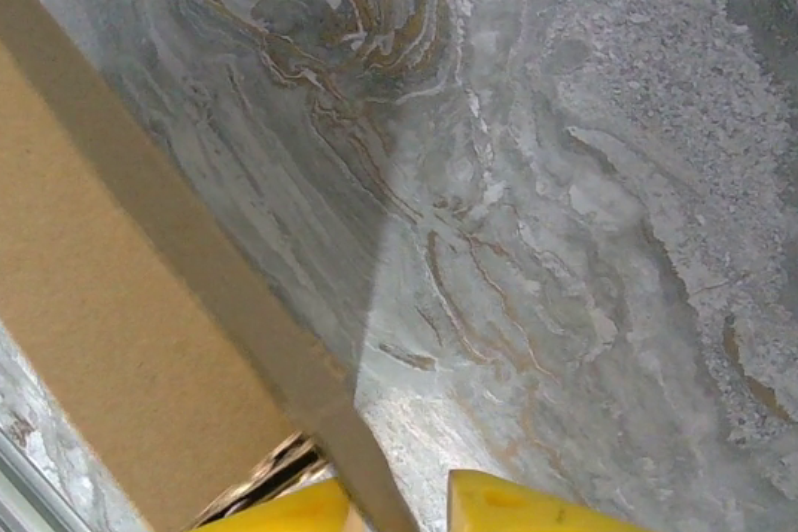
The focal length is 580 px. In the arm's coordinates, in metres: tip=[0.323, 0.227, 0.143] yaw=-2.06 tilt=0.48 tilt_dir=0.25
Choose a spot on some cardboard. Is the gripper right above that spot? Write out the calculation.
Cardboard: pixel (121, 358)
Spot straight below the gripper: (519, 345)
Gap right in the image ≈ -0.056 m
Gap up in the image ≈ 0.020 m, ignoring height (the point only appears below the landing spot because of the viewpoint)
Image right, in the arm's axes = (cos(yaw), sin(yaw)) = (cos(-2.06), sin(-2.06)) = (-0.470, -0.883)
Image up, in the arm's axes = (-sin(yaw), cos(yaw)) = (0.883, -0.470)
Move = gap right × image right + gap up × image up = -0.056 × (-0.470, -0.883) + 0.020 × (0.883, -0.470) = (0.044, 0.040) m
Goal = tip + move = (0.323, 0.227) + (0.044, 0.040) = (0.367, 0.267) m
Length of the move = √(0.044² + 0.040²) = 0.059 m
Lined up (within 0.02 m)? 0.059 ≥ 0.02, so no
